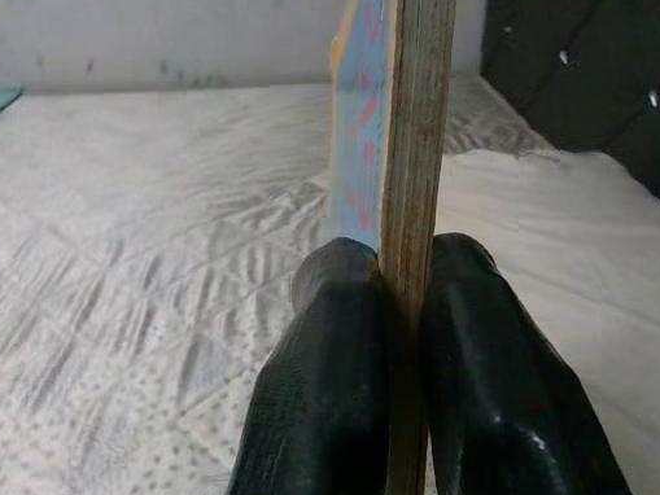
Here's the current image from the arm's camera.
Pixel (230,386) and pixel (460,245): which one is nearer to the camera? pixel (460,245)
From the camera's point of view, which is nearer: pixel (269,169) or pixel (383,239)? pixel (383,239)
Along the viewing direction, how far away is pixel (418,334) (cm)? 8.3 cm
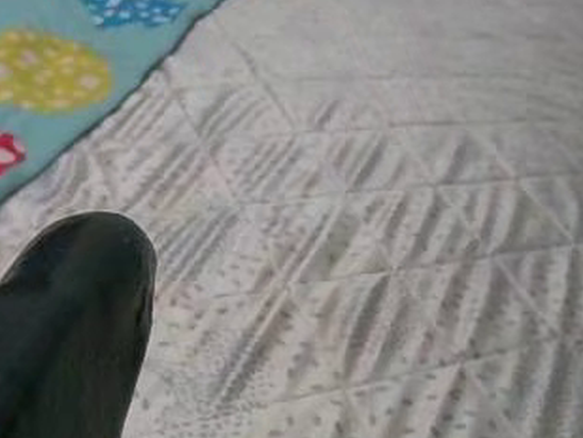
Pixel (25,331) and pixel (485,297): which one is nearer to the camera? pixel (25,331)
From the camera's point of view, which is nearer: pixel (365,389) or pixel (516,295)? pixel (365,389)
Along the viewing direction, how far away is pixel (140,291) (cm)? 9.7 cm
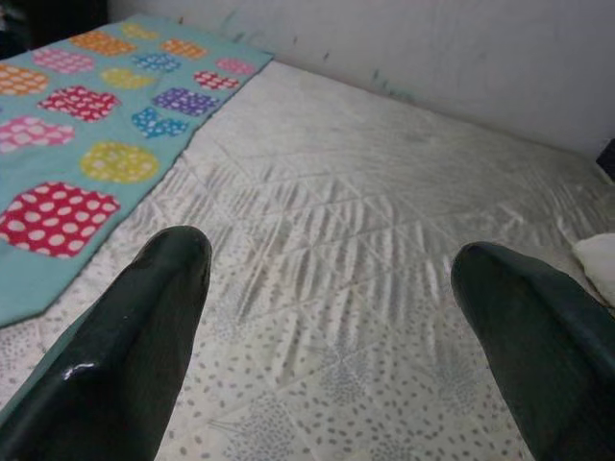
Pixel (338,112) and pixel (336,300): which one is nearer to the camera? pixel (336,300)
From the camera's point of view, which is nearer: pixel (300,112) or pixel (170,443)? pixel (170,443)
Along the viewing direction, how far away is pixel (425,424) (cm)? 46.7 cm
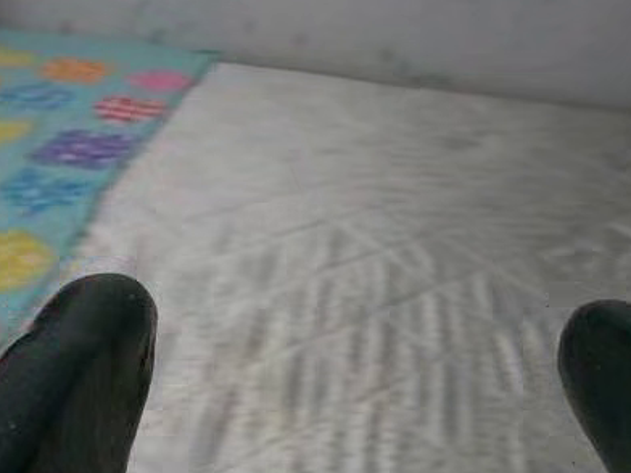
Pixel (268,222) and pixel (482,415): which one is nearer to the camera? pixel (482,415)
From the camera's point of view, which is nearer: pixel (94,259) or pixel (612,380)? pixel (612,380)
Along the viewing direction, how far away is pixel (337,435) (cm)? 57.4 cm
